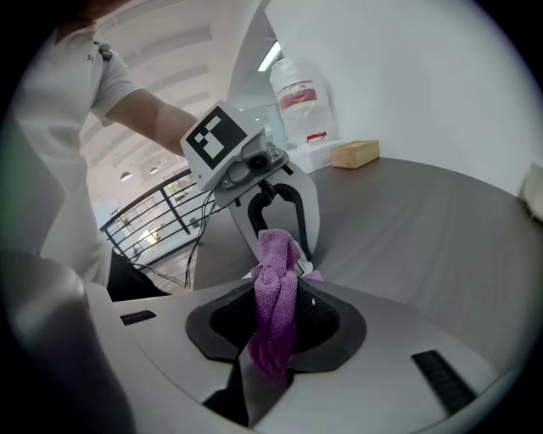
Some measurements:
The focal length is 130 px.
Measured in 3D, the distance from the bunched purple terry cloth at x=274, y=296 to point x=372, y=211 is 23 cm.
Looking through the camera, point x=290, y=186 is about 14 cm away.
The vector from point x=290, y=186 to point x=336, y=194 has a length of 21 cm.
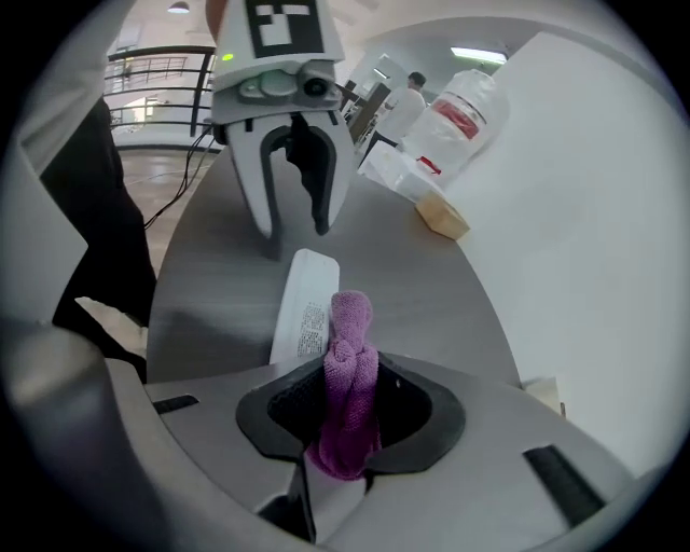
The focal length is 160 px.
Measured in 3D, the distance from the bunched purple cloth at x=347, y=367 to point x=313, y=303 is 7 cm.
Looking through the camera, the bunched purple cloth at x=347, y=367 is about 8 cm away.
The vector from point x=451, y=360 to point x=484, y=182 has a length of 70 cm.
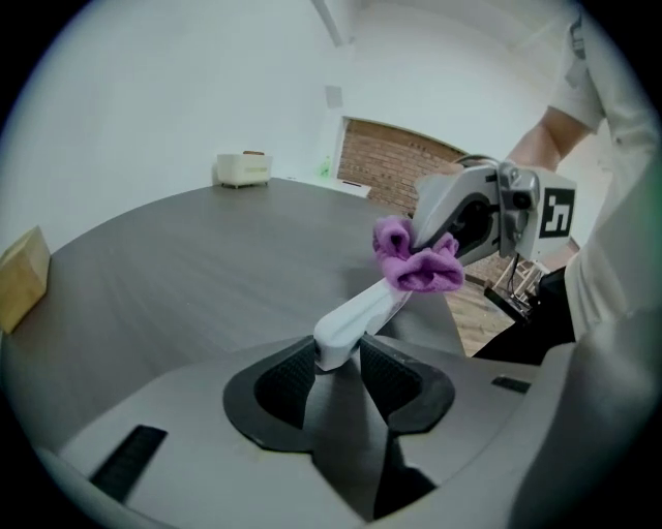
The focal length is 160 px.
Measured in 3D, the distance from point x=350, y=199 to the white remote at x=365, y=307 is 64 cm.
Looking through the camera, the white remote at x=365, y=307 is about 11 cm away.
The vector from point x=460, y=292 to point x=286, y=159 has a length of 230 cm.
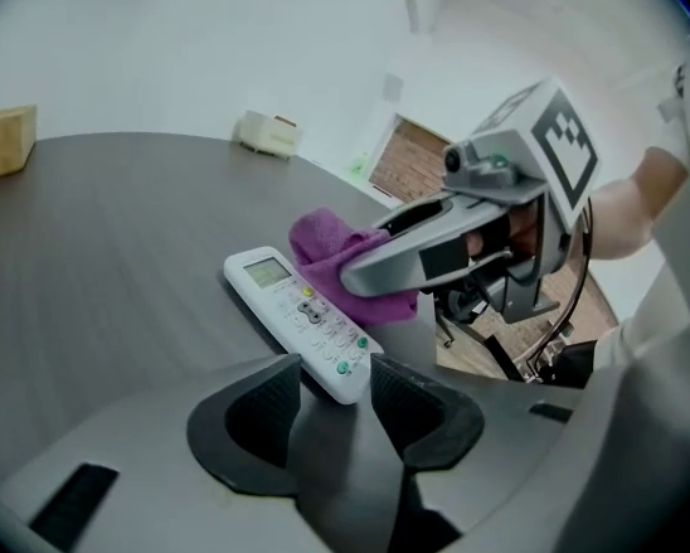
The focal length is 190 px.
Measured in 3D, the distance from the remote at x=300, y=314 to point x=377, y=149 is 186 cm.
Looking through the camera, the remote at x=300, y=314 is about 12 cm away.
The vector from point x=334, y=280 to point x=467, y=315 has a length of 161 cm.
